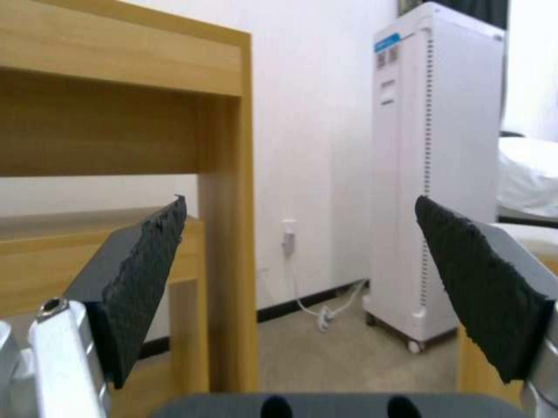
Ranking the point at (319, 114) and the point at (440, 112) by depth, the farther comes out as the point at (319, 114).
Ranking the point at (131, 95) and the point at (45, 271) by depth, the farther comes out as the point at (131, 95).
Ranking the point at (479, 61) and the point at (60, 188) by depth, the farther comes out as the point at (479, 61).
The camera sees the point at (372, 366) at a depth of 1157mm.
